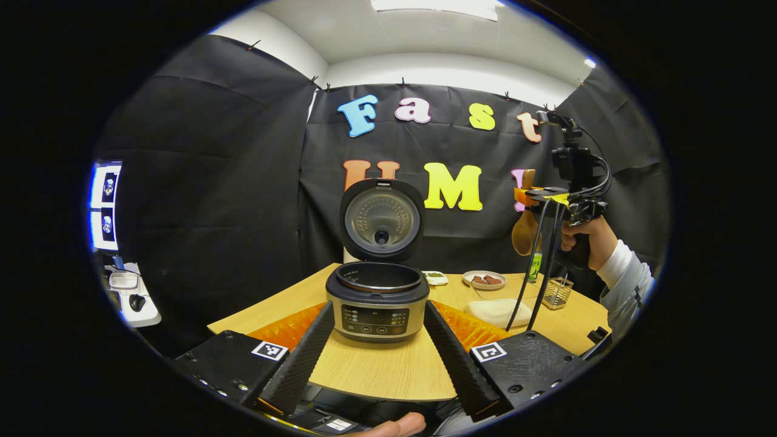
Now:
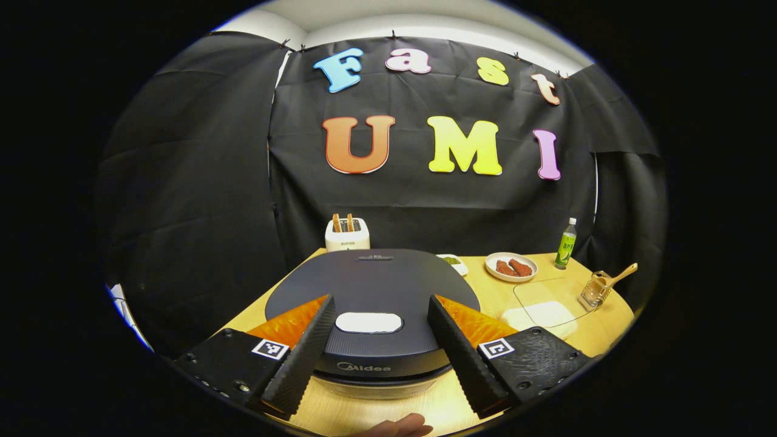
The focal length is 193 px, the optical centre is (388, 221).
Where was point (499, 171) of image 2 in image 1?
[480, 207]
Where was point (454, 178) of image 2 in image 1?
[443, 213]
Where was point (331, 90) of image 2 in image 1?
[351, 134]
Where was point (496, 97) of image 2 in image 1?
[482, 142]
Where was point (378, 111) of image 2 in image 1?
[387, 157]
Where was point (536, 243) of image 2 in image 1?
[511, 266]
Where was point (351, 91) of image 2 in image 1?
[367, 137]
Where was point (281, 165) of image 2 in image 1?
[308, 194]
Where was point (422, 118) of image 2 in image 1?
[420, 163]
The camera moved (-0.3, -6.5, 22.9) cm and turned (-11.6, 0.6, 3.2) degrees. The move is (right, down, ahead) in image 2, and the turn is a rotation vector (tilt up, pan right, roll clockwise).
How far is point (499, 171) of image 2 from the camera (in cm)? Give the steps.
In image 1: (480, 207)
Lens distortion: too large to triangulate
Depth ≈ 76.6 cm
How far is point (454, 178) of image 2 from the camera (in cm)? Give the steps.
In image 1: (443, 213)
Lens distortion: too large to triangulate
Depth ≈ 79.7 cm
